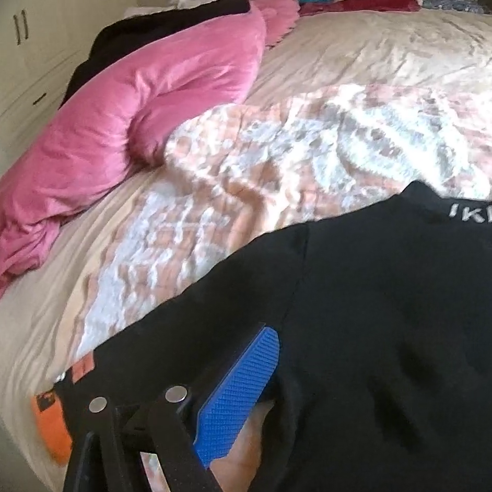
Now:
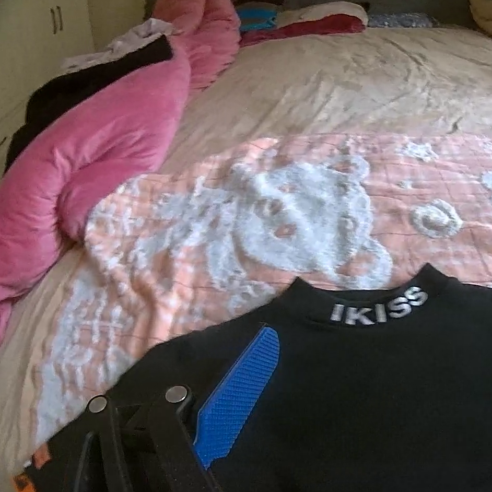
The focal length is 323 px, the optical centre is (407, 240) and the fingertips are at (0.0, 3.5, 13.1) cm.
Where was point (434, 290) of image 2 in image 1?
out of view
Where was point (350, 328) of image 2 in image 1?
[464, 223]
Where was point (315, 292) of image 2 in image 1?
[433, 193]
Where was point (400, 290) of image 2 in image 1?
out of view
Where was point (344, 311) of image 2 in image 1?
[460, 209]
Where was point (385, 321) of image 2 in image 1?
out of view
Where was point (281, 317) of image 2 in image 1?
[403, 209]
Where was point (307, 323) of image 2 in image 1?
[426, 215]
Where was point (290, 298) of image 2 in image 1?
[411, 194]
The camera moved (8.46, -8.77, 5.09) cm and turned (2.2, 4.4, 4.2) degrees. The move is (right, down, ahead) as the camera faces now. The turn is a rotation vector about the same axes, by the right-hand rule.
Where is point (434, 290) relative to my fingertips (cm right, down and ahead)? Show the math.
Same point in image 1: out of view, so can't triangulate
Depth by eye: about 31.3 cm
Right of the camera: about 2.6 cm
Down from the camera: about 5.0 cm
Offset = (right, down, depth) - fingertips = (2.6, 5.0, 31.3) - (0.0, 3.5, 13.1) = (2.6, 1.5, 18.2) cm
Between the fingers? no
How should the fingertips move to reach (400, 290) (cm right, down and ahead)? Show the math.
Same point in image 1: out of view, so can't triangulate
Depth by eye: about 30.8 cm
Right of the camera = (x - centre x) * depth / focal length = (400 - 407) * 30.8 / 323 = -0.7 cm
Down from the camera = (y - centre y) * depth / focal length = (290 - 240) * 30.8 / 323 = 4.8 cm
Offset = (right, down, depth) - fingertips = (-0.7, 4.8, 30.8) - (0.0, 3.5, 13.1) = (-0.7, 1.3, 17.7) cm
Between the fingers? no
